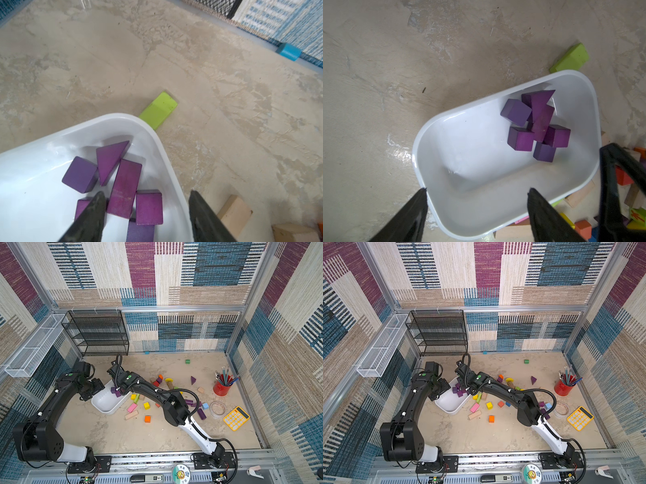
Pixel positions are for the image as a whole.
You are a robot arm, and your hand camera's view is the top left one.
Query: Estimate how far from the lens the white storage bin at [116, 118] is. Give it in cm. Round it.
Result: 17
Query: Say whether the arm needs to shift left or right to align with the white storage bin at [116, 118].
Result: left
